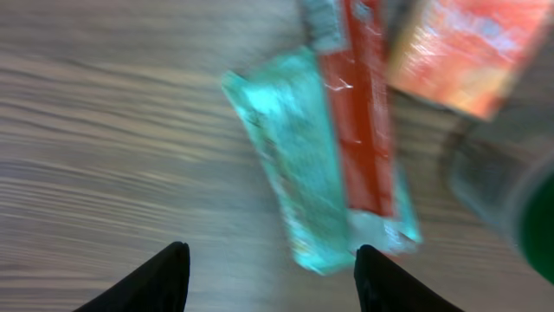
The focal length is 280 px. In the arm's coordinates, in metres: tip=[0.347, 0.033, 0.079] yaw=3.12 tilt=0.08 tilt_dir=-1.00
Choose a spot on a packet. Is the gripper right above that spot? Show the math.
Packet: at (470, 39)
Where the gripper would land: (279, 180)
Offset right in the picture ≈ 0.083 m
Offset up in the picture ≈ 0.071 m
Picture right, in the arm's axes = (cos(yaw), sin(yaw)) = (cos(3.12), sin(3.12)) = (-1.000, 0.022)
Picture up, in the arm's axes = (-sin(yaw), cos(yaw)) = (-0.022, -1.000)
Move = offset right × picture right + offset up × picture up = 0.083 × (-1.000, 0.022) + 0.071 × (-0.022, -1.000) = (-0.085, -0.069) m
Target = tip + move = (0.347, 0.033) + (-0.085, -0.069) = (0.262, -0.036) m
Distance to move = √((-0.085)² + (-0.069)²) = 0.109 m
Lined up (within 0.02 m)? 0.109 ≥ 0.02, so no
